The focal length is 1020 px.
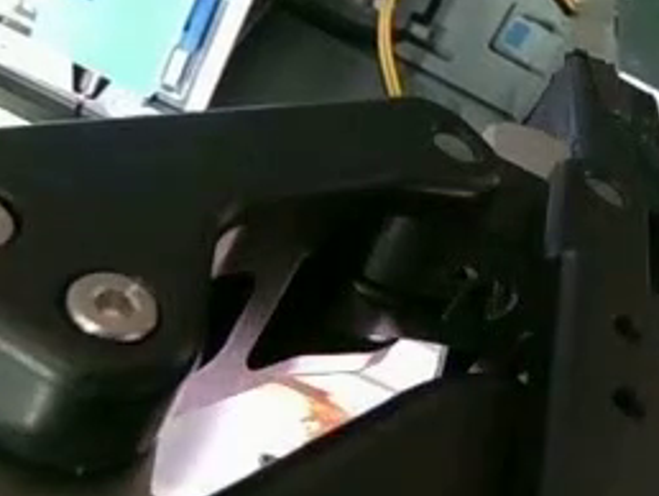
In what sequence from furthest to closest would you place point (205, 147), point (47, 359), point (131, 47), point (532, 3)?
point (532, 3) → point (131, 47) → point (205, 147) → point (47, 359)

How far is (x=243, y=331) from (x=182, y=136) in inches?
0.79

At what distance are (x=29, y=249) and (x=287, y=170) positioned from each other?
0.093ft

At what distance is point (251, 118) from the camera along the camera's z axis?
0.351 feet

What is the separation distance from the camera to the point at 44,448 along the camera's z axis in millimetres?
78

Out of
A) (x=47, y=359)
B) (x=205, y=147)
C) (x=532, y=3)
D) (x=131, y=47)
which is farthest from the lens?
(x=532, y=3)

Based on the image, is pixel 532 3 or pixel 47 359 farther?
pixel 532 3

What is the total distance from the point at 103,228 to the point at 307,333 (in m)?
0.032

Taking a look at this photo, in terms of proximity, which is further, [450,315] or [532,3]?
[532,3]

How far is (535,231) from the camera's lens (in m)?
0.115

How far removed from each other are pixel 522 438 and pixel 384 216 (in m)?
0.035

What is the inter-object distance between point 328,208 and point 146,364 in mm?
32

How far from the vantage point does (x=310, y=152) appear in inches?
4.17

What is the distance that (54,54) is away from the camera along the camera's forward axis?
320mm

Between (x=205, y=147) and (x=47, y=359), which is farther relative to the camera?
(x=205, y=147)

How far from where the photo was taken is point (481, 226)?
0.372 feet

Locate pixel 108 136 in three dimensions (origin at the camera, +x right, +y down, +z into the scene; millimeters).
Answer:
(-20, -10, 96)

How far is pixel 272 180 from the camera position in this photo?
0.100 metres

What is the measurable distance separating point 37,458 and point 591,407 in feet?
0.137

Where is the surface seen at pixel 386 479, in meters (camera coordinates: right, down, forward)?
(0.005, 0.017, 0.078)

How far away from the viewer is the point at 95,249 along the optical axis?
84mm

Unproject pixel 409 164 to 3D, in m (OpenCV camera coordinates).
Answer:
(0.009, -0.009, 0.110)

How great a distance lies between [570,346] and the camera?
0.087 meters
